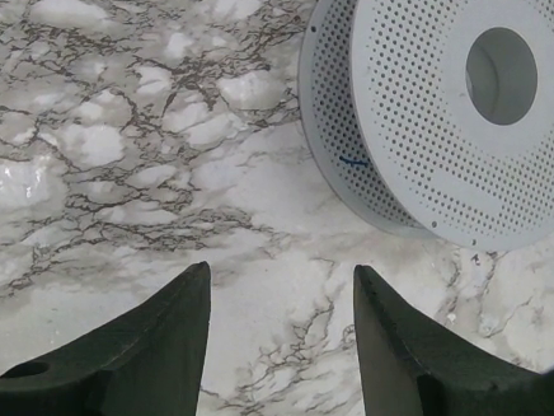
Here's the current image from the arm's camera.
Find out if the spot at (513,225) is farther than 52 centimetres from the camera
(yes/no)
No.
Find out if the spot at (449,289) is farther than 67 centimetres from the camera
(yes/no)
No.
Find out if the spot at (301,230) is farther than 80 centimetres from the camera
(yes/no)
No.
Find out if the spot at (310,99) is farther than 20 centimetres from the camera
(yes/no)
Yes.
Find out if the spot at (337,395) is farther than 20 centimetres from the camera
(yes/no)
Yes.
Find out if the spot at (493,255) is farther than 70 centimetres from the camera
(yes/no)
No.
